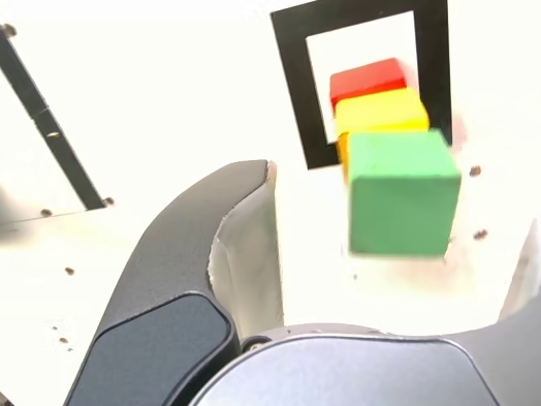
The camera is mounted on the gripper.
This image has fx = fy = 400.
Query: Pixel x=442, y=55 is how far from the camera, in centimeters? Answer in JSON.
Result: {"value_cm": 23.4}
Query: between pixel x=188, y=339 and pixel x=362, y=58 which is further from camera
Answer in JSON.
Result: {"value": "pixel x=362, y=58"}
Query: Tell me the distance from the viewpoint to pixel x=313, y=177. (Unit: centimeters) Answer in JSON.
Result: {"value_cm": 29.0}
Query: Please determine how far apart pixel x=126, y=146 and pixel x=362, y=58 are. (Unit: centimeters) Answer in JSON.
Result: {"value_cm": 17.7}
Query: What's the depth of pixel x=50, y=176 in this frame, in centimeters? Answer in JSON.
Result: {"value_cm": 32.2}
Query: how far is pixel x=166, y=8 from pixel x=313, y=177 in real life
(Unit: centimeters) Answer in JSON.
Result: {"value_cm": 14.4}
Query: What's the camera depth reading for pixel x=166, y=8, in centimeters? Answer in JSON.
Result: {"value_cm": 24.0}
